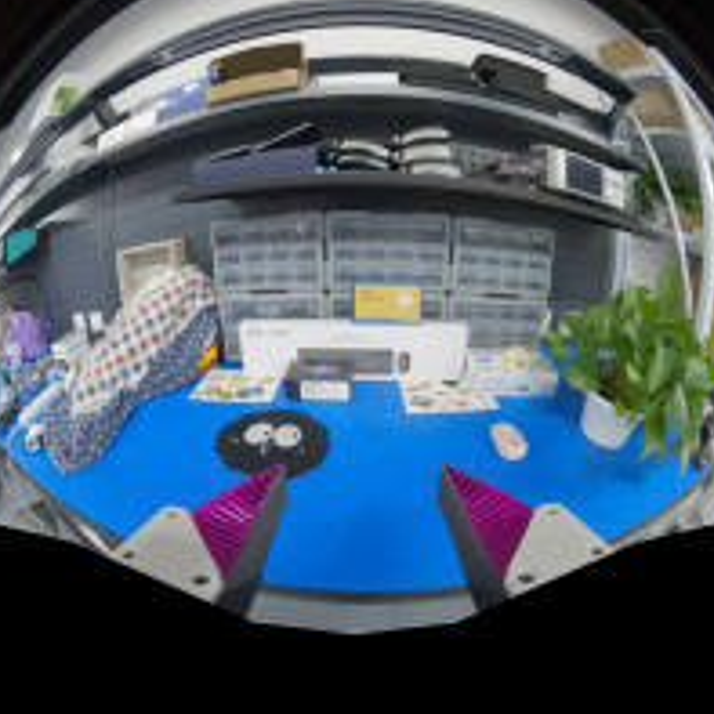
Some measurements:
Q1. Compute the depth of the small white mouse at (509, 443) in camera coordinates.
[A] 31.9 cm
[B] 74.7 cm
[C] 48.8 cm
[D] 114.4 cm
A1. [C]

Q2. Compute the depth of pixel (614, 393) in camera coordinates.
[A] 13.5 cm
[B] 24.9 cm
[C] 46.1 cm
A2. [C]

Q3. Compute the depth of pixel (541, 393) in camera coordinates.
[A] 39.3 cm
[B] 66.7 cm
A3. [B]

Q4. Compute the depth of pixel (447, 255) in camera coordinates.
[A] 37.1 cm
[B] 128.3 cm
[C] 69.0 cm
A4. [C]

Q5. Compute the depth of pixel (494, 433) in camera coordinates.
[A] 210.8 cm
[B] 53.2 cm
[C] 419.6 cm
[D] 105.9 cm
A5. [B]

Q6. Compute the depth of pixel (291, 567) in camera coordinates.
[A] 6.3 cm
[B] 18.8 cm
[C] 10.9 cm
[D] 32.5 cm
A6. [D]

